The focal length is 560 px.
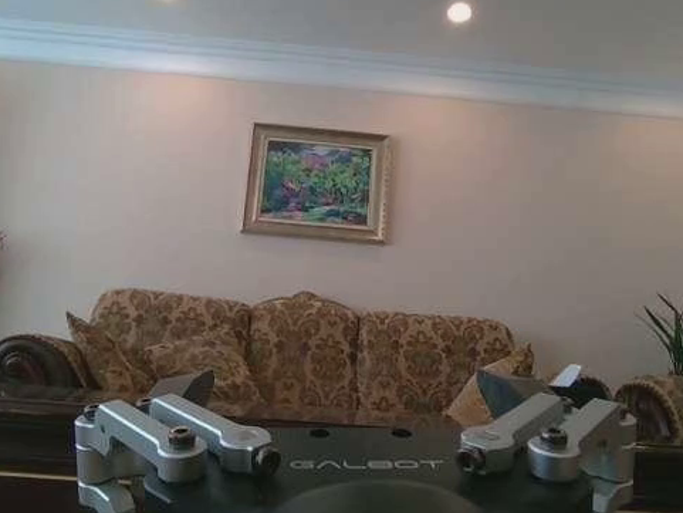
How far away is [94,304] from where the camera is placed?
9.345 feet

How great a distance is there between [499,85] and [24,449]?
10.524 ft

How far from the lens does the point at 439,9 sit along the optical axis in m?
2.895

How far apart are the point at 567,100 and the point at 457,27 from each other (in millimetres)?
864

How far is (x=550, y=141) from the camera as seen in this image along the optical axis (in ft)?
10.885

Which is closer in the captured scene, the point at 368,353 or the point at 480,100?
the point at 368,353

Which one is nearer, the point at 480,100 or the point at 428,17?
the point at 428,17

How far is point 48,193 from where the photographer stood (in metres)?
2.967

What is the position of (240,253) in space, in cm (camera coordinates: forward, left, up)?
(299.2, 54.8, 1.5)

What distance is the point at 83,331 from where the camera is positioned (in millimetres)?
2111

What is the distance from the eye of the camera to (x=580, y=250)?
317.1cm

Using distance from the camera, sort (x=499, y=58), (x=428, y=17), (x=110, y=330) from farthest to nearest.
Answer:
(x=499, y=58), (x=428, y=17), (x=110, y=330)

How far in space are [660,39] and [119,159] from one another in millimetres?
3036

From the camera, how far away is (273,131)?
3153 millimetres

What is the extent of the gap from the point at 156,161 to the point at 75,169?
446 millimetres

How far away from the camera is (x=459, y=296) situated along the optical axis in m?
3.046

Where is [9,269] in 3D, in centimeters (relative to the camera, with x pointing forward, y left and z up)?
(285.0, 175.7, -6.8)

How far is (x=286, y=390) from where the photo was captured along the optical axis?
8.263 ft

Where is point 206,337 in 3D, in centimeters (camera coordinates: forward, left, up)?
(248.7, 61.1, -36.6)

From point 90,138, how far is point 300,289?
146.4 centimetres

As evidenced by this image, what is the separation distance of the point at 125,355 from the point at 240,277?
877mm

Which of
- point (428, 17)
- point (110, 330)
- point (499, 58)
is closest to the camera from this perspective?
point (110, 330)

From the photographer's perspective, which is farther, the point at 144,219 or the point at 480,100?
the point at 480,100
